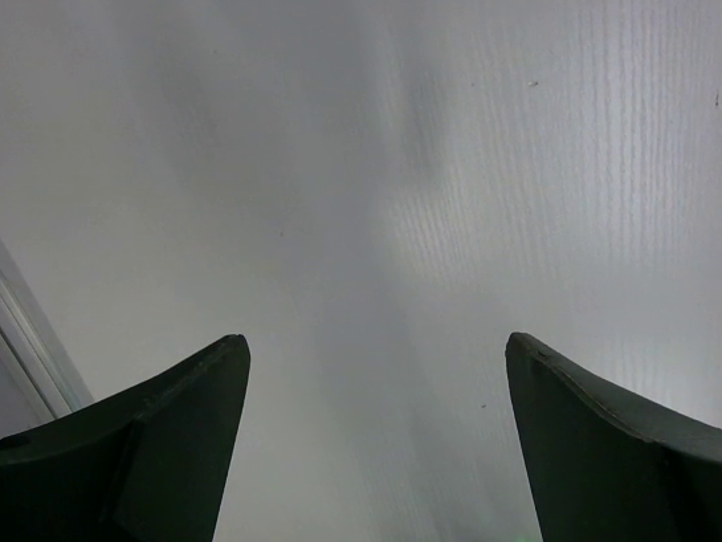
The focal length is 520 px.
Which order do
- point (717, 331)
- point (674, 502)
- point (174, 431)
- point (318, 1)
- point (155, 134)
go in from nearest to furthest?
point (674, 502)
point (174, 431)
point (318, 1)
point (155, 134)
point (717, 331)

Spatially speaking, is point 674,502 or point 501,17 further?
point 501,17

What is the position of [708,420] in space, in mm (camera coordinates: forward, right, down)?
(309, 214, 92)

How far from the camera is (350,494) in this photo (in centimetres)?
32.7

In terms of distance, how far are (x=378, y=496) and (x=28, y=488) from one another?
0.986 ft

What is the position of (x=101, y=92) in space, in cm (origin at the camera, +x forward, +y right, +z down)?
(23.0, -11.4, -7.9)

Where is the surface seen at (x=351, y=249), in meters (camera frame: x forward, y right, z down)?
(0.261, -0.005, -0.011)

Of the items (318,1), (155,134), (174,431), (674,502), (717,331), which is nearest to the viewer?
(674,502)

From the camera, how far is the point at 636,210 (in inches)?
10.02

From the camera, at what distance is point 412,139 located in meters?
0.240

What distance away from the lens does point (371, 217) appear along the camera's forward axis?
255mm

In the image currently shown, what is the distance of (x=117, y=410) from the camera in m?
0.090

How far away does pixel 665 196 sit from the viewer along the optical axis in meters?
0.252

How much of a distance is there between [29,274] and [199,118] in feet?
0.405

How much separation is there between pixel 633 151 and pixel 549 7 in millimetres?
78

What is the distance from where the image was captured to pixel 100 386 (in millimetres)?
293

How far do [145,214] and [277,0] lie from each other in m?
0.116

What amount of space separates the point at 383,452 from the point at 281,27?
0.238m

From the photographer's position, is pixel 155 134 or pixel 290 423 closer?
pixel 155 134

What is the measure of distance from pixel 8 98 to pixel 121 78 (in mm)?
52

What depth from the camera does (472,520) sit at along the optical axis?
33.9cm

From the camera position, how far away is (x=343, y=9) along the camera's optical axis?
0.717ft

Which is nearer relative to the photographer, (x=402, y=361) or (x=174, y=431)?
(x=174, y=431)
